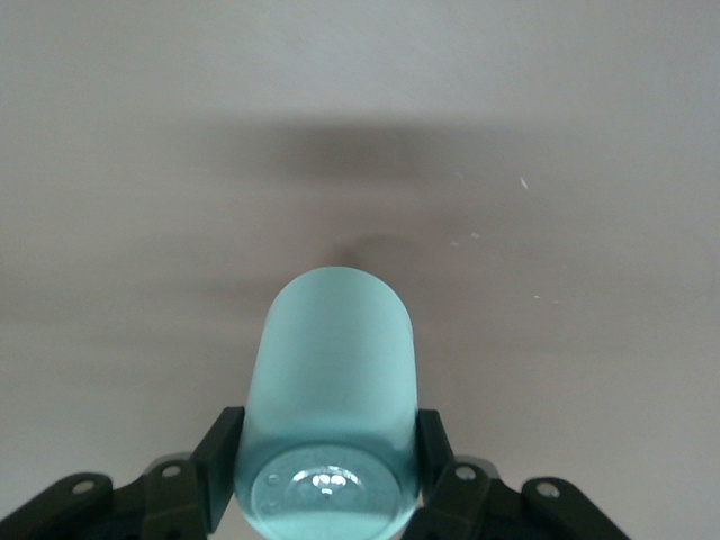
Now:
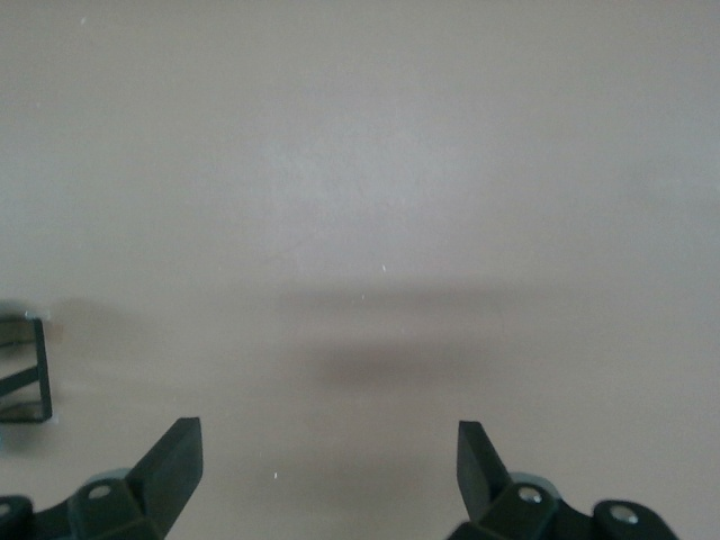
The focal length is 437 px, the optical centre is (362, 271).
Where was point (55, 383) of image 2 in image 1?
out of view
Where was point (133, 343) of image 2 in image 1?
[38, 301]
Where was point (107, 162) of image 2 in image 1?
out of view
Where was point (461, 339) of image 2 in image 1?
[635, 313]
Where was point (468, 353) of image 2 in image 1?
[639, 337]
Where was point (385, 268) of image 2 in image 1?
[525, 181]
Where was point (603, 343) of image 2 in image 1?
out of view
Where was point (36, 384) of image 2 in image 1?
out of view
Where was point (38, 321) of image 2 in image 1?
out of view
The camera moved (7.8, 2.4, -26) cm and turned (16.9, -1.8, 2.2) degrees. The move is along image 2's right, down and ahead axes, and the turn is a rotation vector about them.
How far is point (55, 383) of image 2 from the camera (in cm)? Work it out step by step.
In image 1: out of view, so can't triangulate
Depth by eye ≈ 54.4 cm
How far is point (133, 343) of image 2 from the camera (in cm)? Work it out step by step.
In image 1: (38, 301)
Lens distortion: small
Without the rotation = (38, 301) rotated by (-16.9, 1.8, -2.2) degrees = (41, 448)
Parallax in y = 448 - 343 = 105 px
Pixels from centre = 448 - 271 = 177 px
Depth = (focal length · move down - pixels from centre · move ahead) / parallax = (437 · 2.4 - 177 · (-26)) / 105 = (1048.8 - (-4602)) / 105 = 5650.8 / 105 = 53.8 cm
